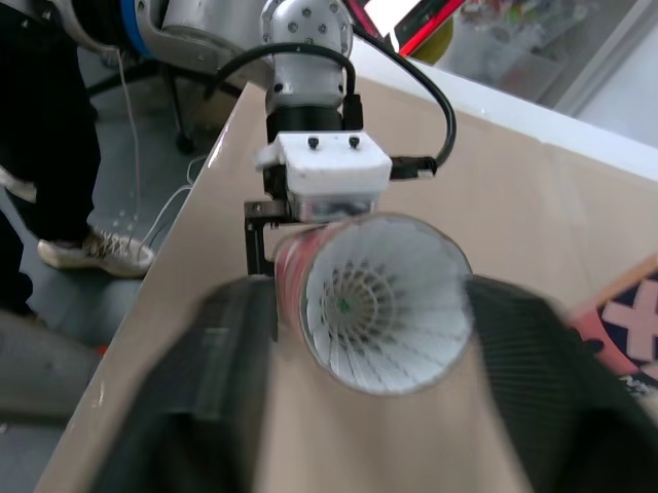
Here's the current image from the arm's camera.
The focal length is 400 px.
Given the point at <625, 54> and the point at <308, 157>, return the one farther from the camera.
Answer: the point at <625, 54>
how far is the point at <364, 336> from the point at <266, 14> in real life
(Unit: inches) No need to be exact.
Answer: 8 inches
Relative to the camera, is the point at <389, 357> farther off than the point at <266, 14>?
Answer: nope
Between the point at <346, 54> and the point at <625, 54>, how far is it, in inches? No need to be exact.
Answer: 45 inches
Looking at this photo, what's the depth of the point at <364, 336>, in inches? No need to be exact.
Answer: 8 inches
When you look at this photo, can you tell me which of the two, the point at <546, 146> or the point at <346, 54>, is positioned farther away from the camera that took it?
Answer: the point at <546, 146>
